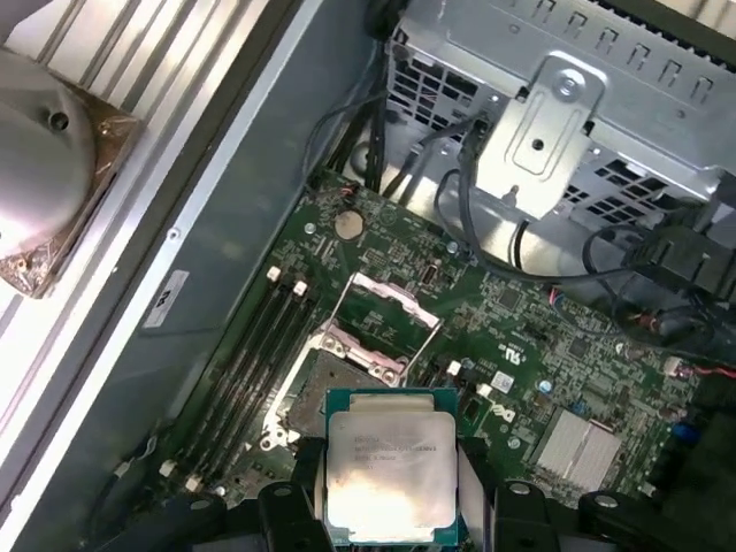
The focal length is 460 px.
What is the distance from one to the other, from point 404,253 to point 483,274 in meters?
0.06

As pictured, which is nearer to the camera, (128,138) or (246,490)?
(246,490)

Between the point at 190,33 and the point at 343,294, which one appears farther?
the point at 190,33

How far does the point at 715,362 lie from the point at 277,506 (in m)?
0.30

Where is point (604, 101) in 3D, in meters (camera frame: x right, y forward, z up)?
(0.128, 0.242, 0.096)

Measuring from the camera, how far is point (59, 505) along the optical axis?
0.22 metres

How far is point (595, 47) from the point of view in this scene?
0.24 metres

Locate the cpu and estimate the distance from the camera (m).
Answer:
[389, 460], 0.151 m

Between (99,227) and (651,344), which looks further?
(99,227)

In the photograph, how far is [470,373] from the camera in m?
0.29

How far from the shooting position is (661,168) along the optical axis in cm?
24.2

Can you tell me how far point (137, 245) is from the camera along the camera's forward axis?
6.77 inches

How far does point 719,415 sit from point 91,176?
45.9 cm

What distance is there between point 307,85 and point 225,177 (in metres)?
0.08

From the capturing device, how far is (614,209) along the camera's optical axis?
30.5 cm

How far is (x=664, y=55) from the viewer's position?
0.24 m

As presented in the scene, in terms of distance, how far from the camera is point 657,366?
0.31 metres

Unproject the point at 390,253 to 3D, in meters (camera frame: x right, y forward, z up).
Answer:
(0.018, 0.320, 0.019)
